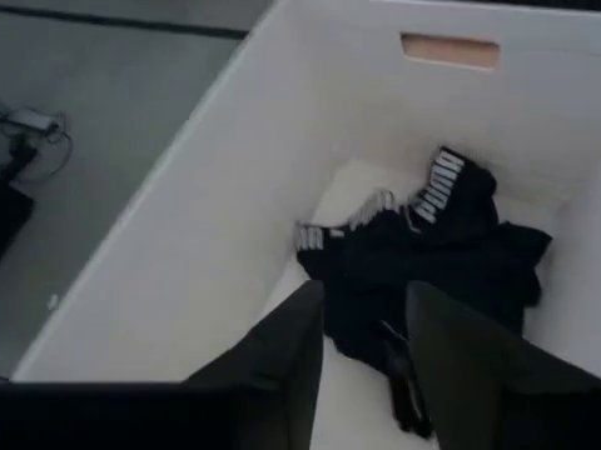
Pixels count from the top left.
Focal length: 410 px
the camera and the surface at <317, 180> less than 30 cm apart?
Nope
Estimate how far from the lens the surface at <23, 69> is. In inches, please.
102 in
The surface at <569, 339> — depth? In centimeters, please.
26 cm
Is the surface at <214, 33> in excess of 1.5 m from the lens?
Yep
